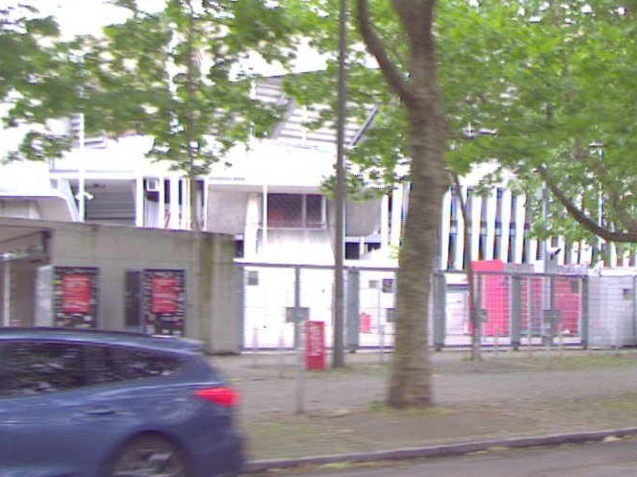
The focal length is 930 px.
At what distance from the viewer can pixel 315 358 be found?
20129mm

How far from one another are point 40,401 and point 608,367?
52.6ft

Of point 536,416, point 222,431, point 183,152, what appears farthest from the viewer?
point 183,152

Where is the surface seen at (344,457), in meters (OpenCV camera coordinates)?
(0.27, 2.29, 10.03)

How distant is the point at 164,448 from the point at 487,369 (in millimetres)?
13070

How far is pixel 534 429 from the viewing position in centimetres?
1180

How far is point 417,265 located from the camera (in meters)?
13.0

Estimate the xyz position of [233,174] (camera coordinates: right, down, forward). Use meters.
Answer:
(-6.56, -4.65, 71.32)

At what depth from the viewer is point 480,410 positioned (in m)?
12.7

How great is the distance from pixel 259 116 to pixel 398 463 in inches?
565

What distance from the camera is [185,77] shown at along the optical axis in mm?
20064

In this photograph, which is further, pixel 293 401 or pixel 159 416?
pixel 293 401

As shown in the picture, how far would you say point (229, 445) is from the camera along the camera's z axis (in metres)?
7.57

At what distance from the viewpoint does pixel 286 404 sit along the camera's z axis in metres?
13.3

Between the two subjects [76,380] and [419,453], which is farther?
[419,453]

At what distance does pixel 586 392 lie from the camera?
1561 centimetres

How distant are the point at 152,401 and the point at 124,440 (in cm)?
35

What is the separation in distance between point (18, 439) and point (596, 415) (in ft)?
28.6

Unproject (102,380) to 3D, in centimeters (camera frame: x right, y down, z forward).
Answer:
(-166, 105, 708)

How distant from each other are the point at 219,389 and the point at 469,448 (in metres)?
4.19

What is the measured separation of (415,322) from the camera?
1295cm

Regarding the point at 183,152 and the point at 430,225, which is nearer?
the point at 430,225

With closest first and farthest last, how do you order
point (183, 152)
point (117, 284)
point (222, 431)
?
point (222, 431)
point (183, 152)
point (117, 284)
